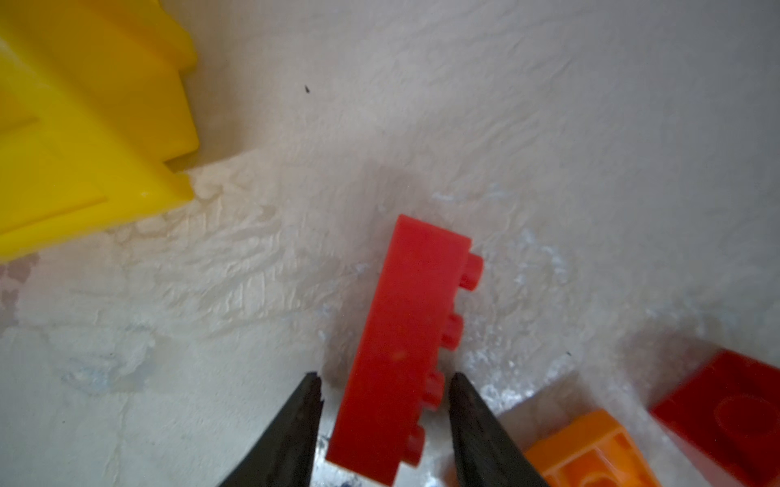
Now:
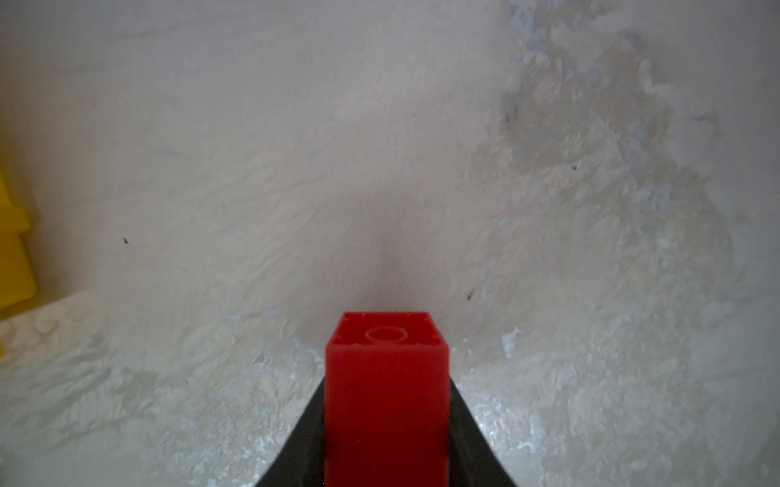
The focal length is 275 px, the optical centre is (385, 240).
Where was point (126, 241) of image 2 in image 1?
[307, 90]
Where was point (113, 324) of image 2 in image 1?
[288, 194]
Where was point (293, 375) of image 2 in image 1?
[519, 278]
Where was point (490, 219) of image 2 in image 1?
out of view
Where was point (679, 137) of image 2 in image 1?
out of view
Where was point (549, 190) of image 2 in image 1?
out of view
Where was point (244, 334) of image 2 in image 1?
[457, 219]
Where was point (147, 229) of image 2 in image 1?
[336, 74]
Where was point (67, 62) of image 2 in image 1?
out of view
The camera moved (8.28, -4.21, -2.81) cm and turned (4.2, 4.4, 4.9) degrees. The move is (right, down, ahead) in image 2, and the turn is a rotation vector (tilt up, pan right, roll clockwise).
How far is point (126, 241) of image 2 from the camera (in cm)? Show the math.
In image 1: (307, 90)
Lens distortion: small, but non-square pixels can throw off triangulation
Depth by eye ≈ 13.0 cm
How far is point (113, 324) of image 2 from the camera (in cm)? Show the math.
In image 1: (288, 194)
Lens distortion: small
Corrected for the turn = (288, 194) rotated by (-4.2, -4.4, -4.9) degrees = (262, 223)
Parallax in x = 262 − 113 = 149 px
Pixels from centre = 262 − 385 = -123 px
Depth = (focal length × move right − pixels from centre × move ahead) / parallax = (275 × 8.28 − (-123) × (-2.81)) / 149 = (2277 − 345.63) / 149 = 1931.37 / 149 = 13.0 cm
